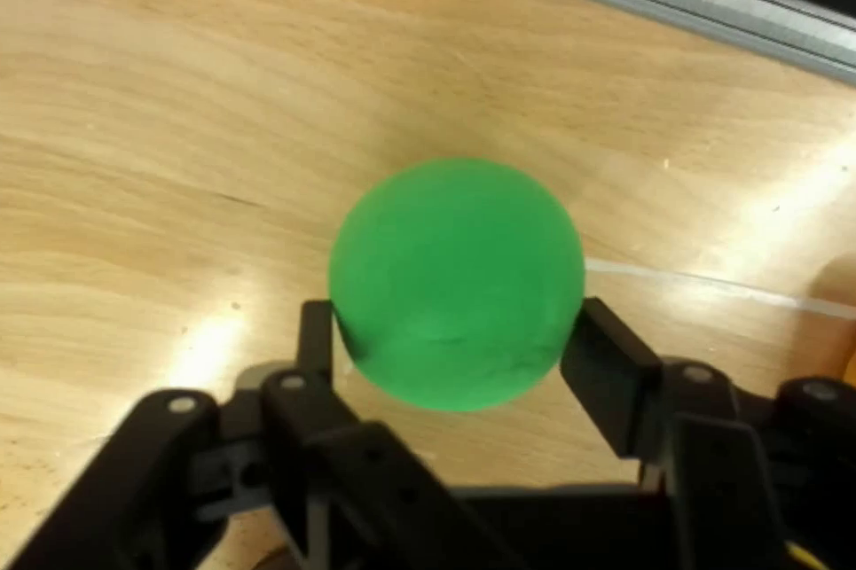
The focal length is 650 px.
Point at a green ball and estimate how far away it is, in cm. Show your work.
Position in the image: (458, 269)
Edge pixels: (329, 284), (584, 284)
Size in the image = 584 − 329 = 255 px
Actual size ≈ 5.8 cm
Distance = focal length × actual size ÷ size in the image = 650 × 5.8 ÷ 255 = 14.8 cm
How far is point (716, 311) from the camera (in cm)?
19.8
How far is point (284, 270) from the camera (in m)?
0.199
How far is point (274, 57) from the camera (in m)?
0.165
